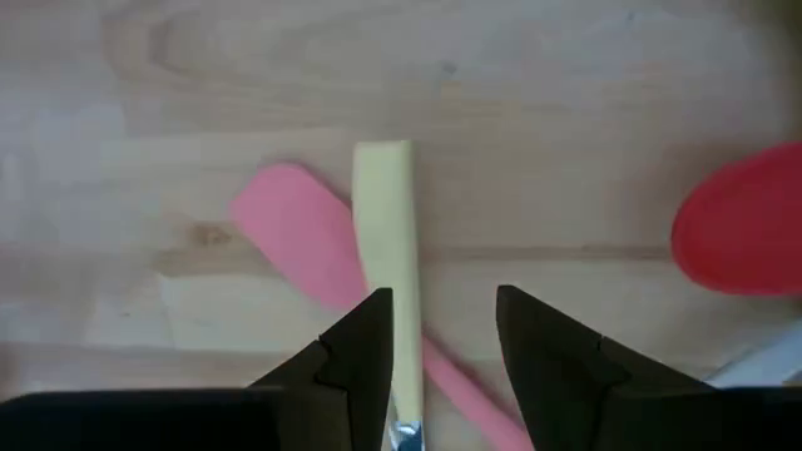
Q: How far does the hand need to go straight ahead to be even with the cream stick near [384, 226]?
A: The cream stick near [384, 226] is 3.1 cm ahead.
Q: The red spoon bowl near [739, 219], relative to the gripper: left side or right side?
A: Right, judging by the image.
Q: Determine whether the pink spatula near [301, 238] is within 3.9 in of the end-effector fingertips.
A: yes
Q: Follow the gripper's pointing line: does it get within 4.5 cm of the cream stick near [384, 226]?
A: yes
